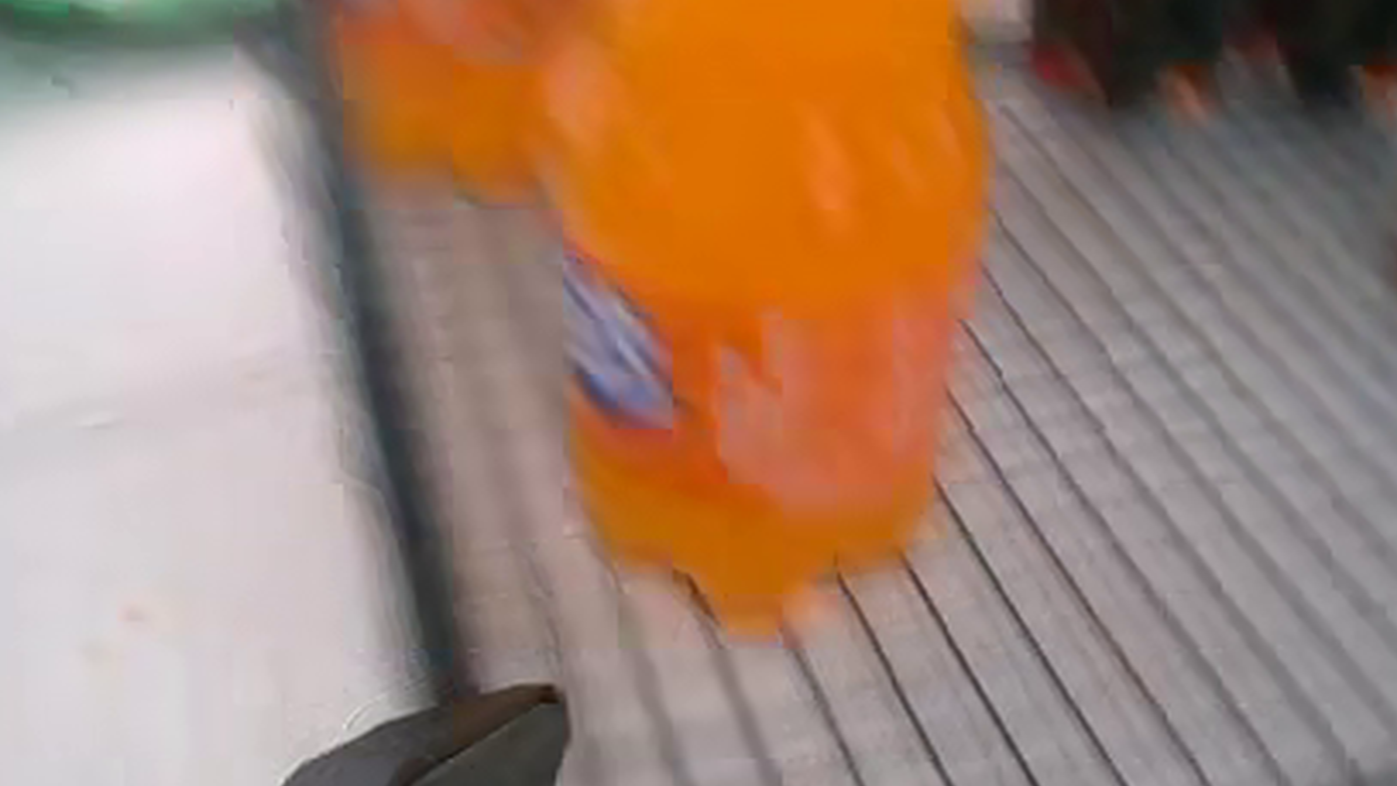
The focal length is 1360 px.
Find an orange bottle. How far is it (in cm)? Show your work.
Position in the image: (774, 156)
Edges: (557, 196), (983, 199)
Size in pixels = √((983 − 557)² + (199 − 196)²) = 426 px
True size ≈ 5.8 cm
Distance from the camera = focal length × true size ÷ size in pixels = 1360 × 5.8 ÷ 426 = 18.5 cm
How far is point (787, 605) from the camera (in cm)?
23.0
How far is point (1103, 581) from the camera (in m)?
0.244
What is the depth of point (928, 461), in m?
0.223
